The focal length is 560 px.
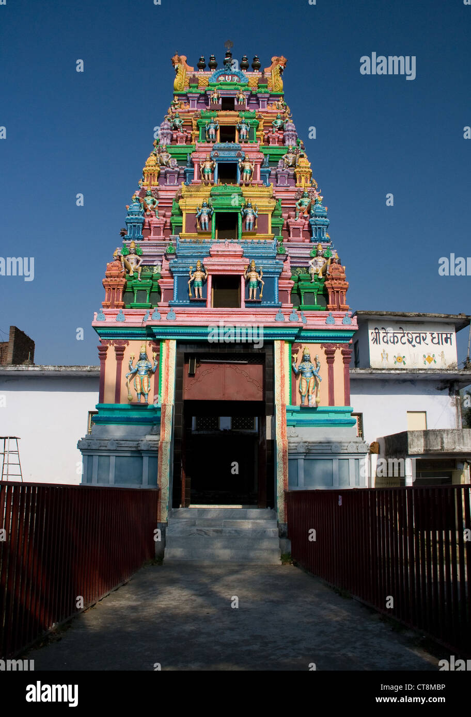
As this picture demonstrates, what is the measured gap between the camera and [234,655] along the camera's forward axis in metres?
5.57

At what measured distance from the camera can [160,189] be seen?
60.2 feet

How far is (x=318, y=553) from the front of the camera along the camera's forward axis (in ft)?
33.7

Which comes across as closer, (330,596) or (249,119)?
(330,596)

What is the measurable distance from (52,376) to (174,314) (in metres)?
10.9

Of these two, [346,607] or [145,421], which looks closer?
[346,607]

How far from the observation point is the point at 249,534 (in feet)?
42.4

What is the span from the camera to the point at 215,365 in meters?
15.1

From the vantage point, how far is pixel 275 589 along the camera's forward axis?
30.5 ft

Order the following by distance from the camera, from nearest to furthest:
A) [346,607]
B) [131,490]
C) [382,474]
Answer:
[346,607]
[131,490]
[382,474]

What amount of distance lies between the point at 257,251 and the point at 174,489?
729 centimetres

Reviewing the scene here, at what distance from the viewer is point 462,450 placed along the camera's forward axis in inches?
763

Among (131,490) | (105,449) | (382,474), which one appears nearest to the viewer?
(131,490)

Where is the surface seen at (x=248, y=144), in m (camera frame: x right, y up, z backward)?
(0.43, 7.29, -18.94)

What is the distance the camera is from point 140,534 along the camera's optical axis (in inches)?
447

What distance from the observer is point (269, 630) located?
666 cm

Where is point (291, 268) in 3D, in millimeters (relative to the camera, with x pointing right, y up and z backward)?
(1714, 2782, -17156)

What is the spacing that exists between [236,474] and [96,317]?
1088cm

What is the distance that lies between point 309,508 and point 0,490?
23.6 ft

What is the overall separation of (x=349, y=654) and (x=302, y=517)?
20.2 ft

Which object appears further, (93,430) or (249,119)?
(249,119)

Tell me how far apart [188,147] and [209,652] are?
17241 mm

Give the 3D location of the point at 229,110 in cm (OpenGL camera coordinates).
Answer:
(-22, 942, -2105)
